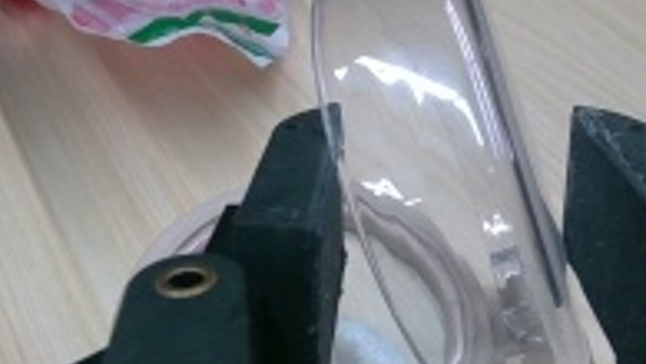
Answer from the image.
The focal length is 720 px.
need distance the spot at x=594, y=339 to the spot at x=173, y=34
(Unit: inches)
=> 7.5 in
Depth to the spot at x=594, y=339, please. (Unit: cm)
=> 26.0 cm
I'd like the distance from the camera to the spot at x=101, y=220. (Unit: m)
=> 0.283 m
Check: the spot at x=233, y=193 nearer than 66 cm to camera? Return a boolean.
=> true
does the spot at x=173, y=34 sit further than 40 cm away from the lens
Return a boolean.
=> false
